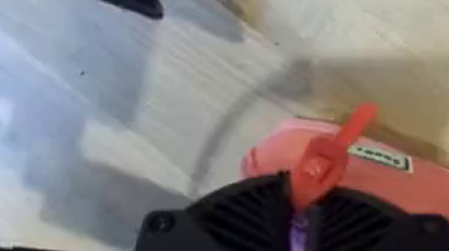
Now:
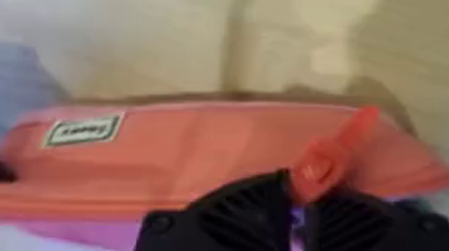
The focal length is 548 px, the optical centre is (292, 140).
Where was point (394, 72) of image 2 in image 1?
out of view
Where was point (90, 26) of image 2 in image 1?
[376, 82]
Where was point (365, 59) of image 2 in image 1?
out of view
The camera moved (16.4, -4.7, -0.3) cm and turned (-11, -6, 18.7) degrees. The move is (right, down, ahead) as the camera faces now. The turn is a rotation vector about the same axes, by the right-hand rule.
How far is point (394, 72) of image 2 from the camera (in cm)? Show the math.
Same point in image 1: out of view, so can't triangulate
Estimated depth: about 28.4 cm
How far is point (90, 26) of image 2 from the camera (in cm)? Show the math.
Same point in image 1: (376, 82)
Lens distortion: small
Without the rotation = (376, 82) rotated by (11, 6, -18.7) degrees = (398, -64)
Shift in x = 398 - 90 = 308 px
Pixels from centre = 398 - 292 = 106 px
Depth = (focal length * move right - pixels from centre * move ahead) / shift = (548 * 16.4 - 106 * (-0.3)) / 308 = (8987.2 - (-31.8)) / 308 = 9019 / 308 = 29.3 cm
